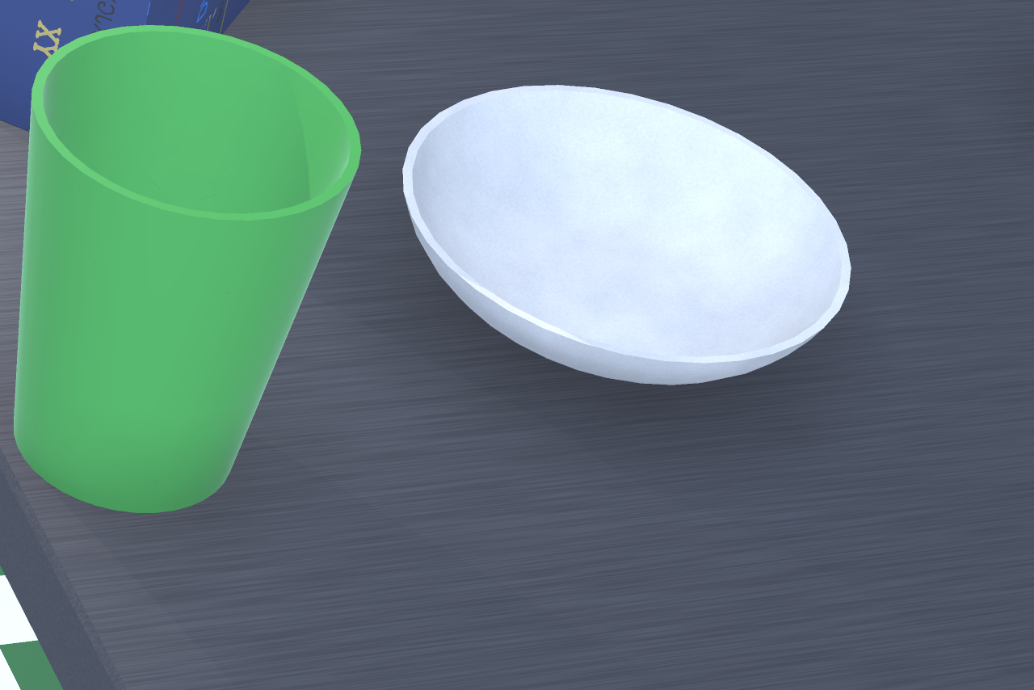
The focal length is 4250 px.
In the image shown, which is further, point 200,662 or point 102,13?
point 102,13

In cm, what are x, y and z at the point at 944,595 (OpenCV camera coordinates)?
(12.7, 7.4, 126.0)

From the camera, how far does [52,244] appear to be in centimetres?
115.3

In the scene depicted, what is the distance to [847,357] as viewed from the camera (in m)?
1.346

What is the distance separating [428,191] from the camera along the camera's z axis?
1.326 m

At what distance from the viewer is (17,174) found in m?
1.319

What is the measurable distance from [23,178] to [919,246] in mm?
301

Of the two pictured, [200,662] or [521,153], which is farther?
[521,153]

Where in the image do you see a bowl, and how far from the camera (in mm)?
[624,233], 1365 mm

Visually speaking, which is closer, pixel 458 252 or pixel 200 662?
pixel 200 662

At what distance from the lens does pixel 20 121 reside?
52.64 inches

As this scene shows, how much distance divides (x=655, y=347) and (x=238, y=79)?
18.6 centimetres

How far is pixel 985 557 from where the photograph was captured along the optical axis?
1.279 m

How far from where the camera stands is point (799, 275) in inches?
52.82

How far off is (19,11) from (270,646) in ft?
0.826

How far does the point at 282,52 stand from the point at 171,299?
0.916 feet

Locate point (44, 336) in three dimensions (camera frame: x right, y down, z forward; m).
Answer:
(-0.130, -0.002, 1.174)

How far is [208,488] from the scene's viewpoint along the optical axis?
1.210 m
